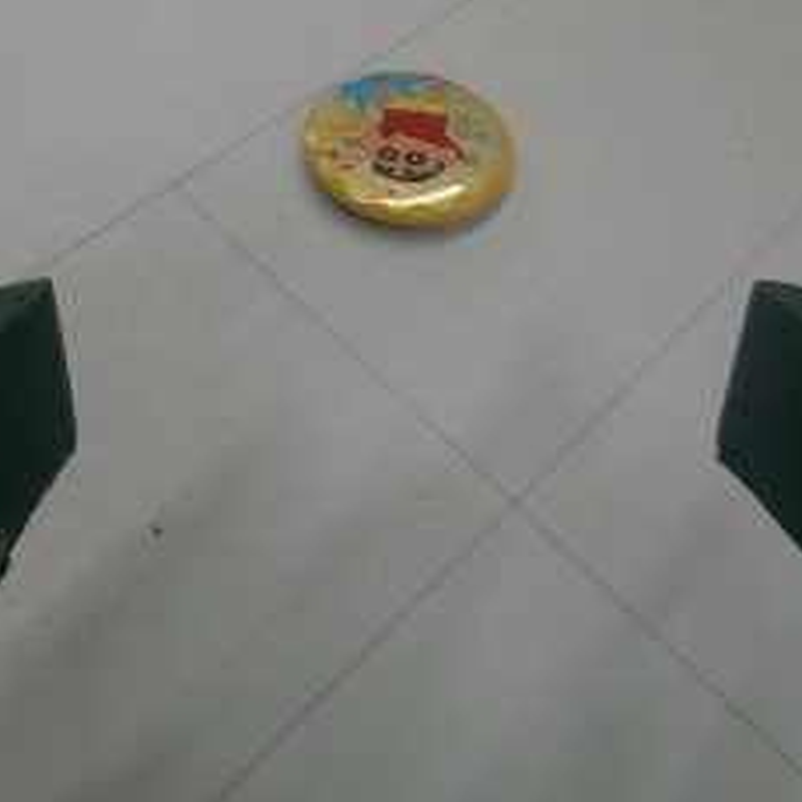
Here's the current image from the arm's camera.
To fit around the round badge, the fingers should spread 0.043 m.
